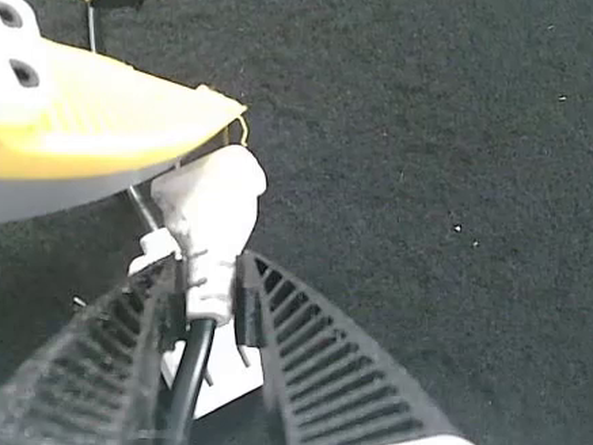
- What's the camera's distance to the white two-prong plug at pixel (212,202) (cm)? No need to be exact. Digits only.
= 12
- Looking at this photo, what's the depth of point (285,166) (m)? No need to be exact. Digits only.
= 0.22
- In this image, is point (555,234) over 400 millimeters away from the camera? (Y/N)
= N
